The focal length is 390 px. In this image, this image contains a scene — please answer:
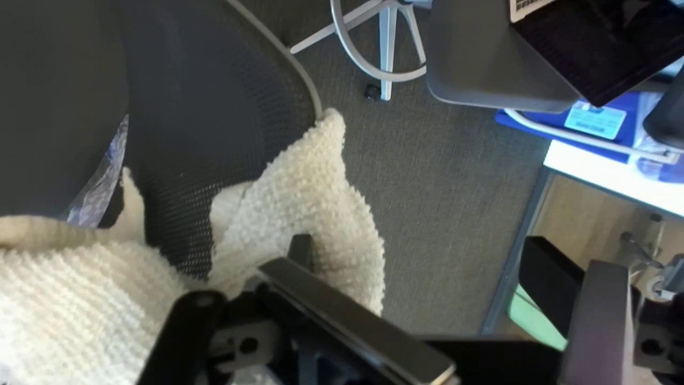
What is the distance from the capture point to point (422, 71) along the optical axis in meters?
1.371

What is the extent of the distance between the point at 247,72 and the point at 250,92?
1.0 centimetres

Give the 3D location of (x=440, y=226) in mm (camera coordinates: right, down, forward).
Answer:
(484, 158, 1963)

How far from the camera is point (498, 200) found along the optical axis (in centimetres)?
207.8

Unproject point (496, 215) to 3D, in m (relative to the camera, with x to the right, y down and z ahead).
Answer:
(0.823, 0.112, 2.119)

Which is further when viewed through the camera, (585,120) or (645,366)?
(585,120)

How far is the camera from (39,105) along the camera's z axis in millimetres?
450

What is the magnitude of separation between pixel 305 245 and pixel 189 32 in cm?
16.4

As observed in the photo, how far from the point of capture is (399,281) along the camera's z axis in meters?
1.985

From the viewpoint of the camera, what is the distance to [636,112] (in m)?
1.201

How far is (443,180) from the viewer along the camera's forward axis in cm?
186.2

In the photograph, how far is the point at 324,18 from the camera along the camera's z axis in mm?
1354

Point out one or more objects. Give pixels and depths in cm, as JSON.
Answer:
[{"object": "laptop", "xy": [604, 48], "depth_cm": 68.5}]

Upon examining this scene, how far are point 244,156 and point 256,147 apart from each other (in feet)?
0.040

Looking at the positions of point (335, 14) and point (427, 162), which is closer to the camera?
point (335, 14)

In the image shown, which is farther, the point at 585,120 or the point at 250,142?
the point at 585,120

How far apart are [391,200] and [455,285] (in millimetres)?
749

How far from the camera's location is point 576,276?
128 millimetres
